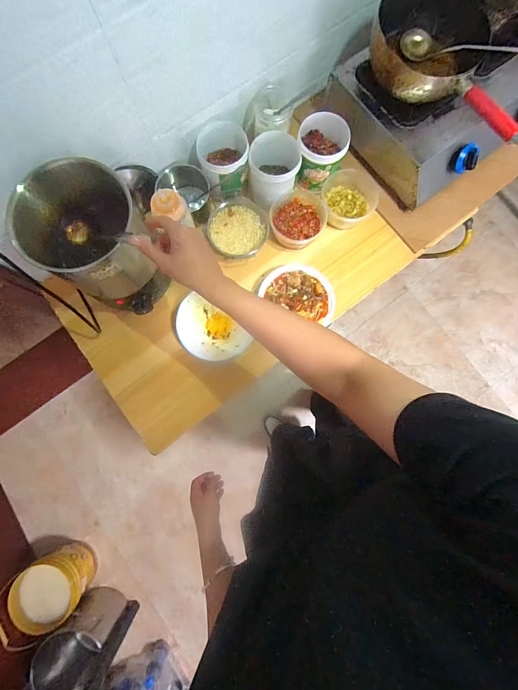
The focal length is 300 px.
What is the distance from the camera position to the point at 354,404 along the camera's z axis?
331 mm

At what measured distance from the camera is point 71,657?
1.115 m

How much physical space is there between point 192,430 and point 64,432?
0.557 meters

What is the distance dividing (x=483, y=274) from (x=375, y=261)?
1.205m

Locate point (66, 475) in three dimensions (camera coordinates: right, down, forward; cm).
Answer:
(-84.2, 57.2, 132.5)

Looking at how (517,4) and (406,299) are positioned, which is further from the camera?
(406,299)

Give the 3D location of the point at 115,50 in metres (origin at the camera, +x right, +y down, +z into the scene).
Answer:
(-0.222, -0.456, 0.469)

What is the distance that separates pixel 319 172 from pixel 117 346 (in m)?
0.620

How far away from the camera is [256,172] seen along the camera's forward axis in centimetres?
66.3

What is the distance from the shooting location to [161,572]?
1.293 m

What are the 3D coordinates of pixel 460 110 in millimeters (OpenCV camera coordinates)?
(433, -505, 651)

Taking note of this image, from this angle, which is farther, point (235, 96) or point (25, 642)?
point (25, 642)

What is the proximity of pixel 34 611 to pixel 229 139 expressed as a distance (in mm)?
1644

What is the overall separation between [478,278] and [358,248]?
122.0cm

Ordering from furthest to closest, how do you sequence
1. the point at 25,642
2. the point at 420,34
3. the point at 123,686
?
the point at 123,686, the point at 25,642, the point at 420,34

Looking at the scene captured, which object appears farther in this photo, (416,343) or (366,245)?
(416,343)

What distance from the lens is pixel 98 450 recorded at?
1358mm

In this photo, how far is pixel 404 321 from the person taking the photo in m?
1.460

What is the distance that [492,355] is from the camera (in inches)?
58.52

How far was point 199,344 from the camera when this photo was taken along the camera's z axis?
672 mm

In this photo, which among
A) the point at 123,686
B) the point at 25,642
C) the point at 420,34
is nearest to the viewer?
the point at 420,34

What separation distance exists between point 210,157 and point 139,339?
46.6 centimetres

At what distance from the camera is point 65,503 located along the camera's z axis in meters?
1.314
